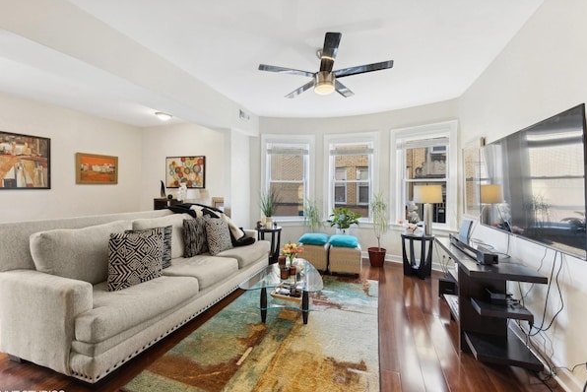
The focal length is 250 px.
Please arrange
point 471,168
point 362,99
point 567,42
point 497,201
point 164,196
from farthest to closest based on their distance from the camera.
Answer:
1. point 164,196
2. point 362,99
3. point 471,168
4. point 497,201
5. point 567,42

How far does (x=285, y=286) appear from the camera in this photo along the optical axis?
2455 millimetres

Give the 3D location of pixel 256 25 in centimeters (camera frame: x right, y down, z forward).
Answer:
(-32, -148, 219)

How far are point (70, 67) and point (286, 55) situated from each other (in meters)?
1.90

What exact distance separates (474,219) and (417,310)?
1.39 m

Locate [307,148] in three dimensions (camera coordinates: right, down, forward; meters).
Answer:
(0.29, -0.97, 5.08)

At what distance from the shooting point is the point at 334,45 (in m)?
2.10

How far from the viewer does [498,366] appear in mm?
1859

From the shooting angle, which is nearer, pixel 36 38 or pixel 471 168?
pixel 36 38

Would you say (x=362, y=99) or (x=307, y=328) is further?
(x=362, y=99)

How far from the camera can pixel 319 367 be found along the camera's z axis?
182 centimetres

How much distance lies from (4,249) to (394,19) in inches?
135

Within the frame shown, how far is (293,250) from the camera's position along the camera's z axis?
8.40ft

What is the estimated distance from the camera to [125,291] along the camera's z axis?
2.03m

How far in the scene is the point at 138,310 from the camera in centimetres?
181

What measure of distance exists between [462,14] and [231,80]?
2544mm

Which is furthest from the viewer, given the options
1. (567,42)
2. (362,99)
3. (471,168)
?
(362,99)

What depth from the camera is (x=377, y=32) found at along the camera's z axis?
7.30 feet

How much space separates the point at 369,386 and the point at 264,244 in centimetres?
233

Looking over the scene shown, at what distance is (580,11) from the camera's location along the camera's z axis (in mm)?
1516

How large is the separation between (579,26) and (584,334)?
189cm

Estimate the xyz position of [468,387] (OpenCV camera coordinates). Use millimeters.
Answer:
(1148, 1252, 1657)

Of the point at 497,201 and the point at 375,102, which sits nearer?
the point at 497,201
